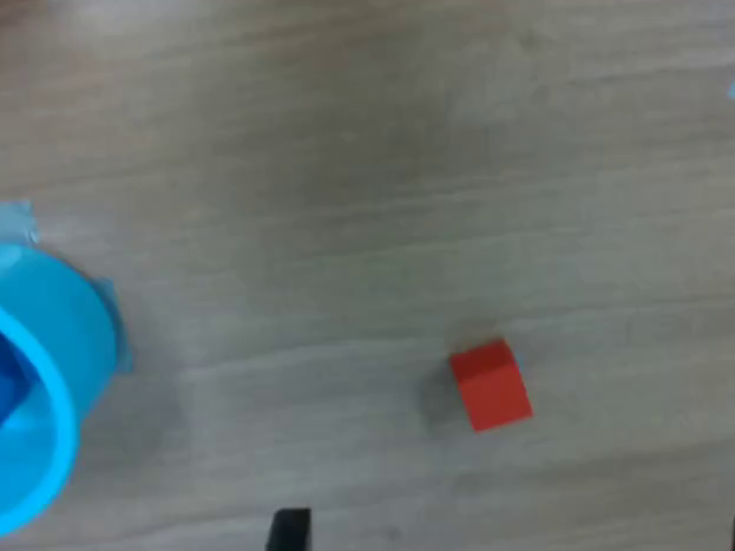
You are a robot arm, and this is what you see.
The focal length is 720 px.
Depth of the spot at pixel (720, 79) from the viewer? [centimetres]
28 centimetres
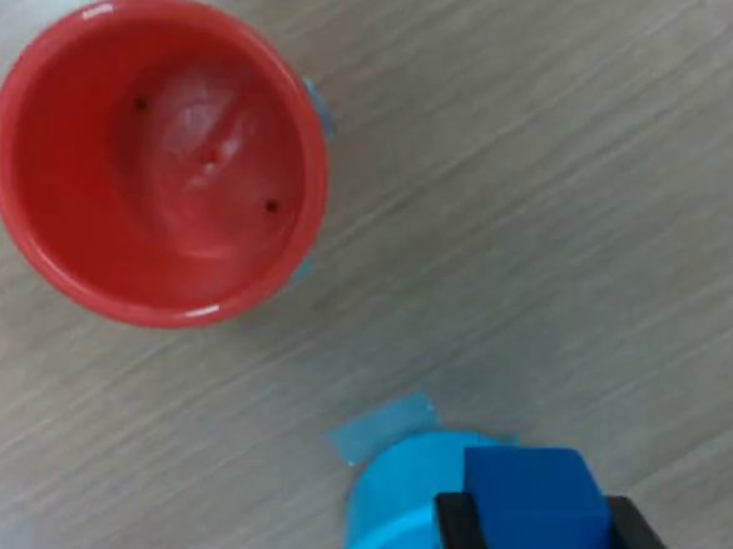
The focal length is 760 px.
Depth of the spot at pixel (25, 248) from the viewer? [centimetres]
22 centimetres
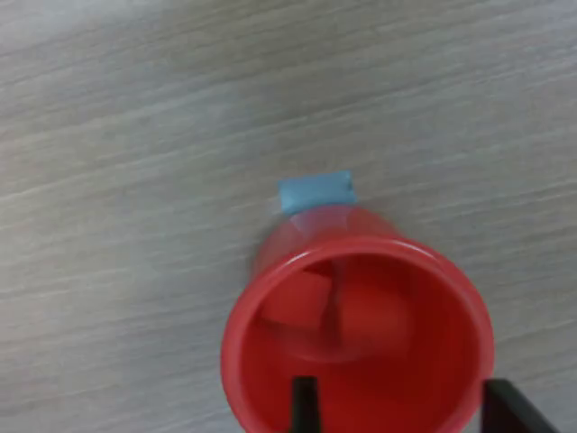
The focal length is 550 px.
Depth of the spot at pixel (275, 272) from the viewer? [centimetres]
18 centimetres
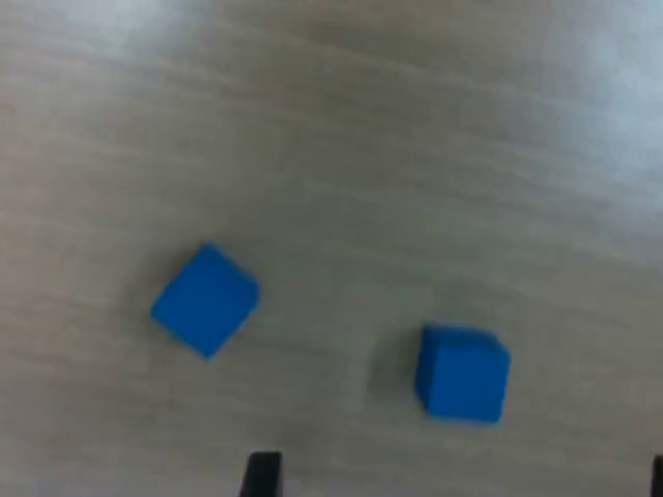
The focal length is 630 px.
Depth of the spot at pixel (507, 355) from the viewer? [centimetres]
22 centimetres
